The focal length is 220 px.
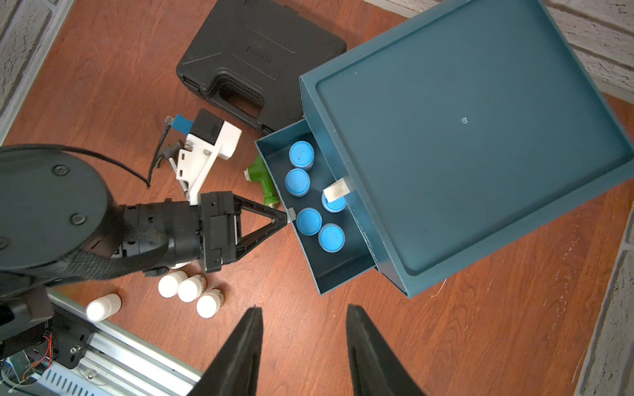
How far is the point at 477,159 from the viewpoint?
0.176 m

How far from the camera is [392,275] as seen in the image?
18.6 cm

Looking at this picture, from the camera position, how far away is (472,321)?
373 mm

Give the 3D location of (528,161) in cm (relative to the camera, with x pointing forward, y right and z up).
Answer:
(17.5, 17.4, 2.5)

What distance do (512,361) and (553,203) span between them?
13.98 inches

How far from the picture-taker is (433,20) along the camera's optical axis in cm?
18.5

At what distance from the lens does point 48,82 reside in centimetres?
43.8

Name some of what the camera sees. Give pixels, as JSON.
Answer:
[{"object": "open teal plastic drawer", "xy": [338, 271]}]

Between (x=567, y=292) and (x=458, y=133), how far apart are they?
417mm

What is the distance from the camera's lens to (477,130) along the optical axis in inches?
7.03

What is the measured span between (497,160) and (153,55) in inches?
22.60

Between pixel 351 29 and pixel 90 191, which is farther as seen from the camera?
pixel 351 29

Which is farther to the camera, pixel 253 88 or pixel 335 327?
pixel 335 327

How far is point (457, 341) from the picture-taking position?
37.1 cm

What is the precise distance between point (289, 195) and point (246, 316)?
246mm

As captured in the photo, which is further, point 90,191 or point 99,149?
point 99,149

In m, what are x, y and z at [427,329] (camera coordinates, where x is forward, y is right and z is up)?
(0.374, 0.201, -0.211)

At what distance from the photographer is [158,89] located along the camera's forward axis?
430mm
